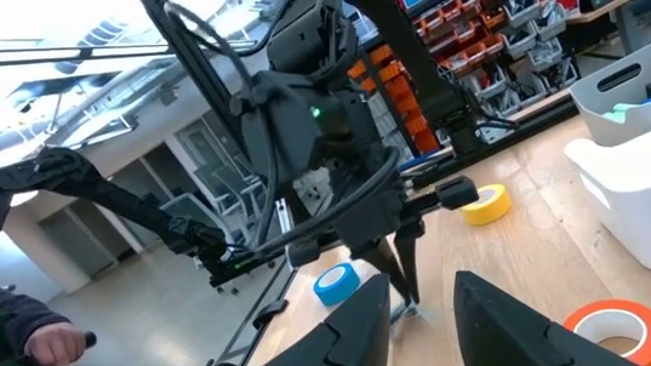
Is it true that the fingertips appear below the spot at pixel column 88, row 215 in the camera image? yes
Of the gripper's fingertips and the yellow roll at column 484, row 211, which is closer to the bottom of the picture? the gripper's fingertips
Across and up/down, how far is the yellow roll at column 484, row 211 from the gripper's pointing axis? 11.7 cm to the right / 10.7 cm down
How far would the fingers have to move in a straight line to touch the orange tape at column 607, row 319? 21.4 cm
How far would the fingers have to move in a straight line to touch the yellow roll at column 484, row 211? 40.1 cm
